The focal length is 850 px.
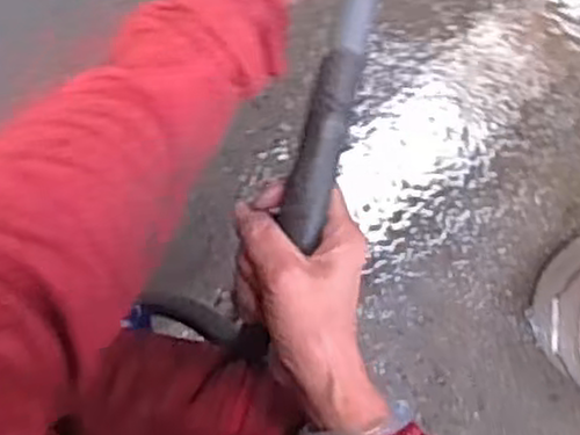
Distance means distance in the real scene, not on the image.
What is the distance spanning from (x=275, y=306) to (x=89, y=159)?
0.127 meters

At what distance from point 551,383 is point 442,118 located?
0.523m

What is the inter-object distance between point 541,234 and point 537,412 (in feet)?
1.069

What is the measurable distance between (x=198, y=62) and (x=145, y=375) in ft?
0.646

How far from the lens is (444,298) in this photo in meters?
1.497

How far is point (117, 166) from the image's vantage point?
1.195ft

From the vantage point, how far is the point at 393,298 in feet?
4.870

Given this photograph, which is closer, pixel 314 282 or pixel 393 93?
pixel 314 282

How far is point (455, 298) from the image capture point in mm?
1500

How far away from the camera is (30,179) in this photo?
35.1 cm

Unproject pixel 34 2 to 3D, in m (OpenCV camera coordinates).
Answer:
(-0.422, -0.360, 1.469)

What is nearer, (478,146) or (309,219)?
(309,219)

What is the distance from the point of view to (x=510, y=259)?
1.504 m

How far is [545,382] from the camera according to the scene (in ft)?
4.959

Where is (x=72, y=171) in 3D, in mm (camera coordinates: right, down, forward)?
(-87, -19, 357)

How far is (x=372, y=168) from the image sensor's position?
1.469m

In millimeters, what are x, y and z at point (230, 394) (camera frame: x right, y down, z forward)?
(-33, 101, 495)

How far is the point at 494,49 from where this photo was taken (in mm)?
1475

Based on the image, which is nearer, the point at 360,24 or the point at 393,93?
the point at 360,24

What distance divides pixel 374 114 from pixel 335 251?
105.7 centimetres

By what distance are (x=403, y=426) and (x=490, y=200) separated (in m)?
1.092
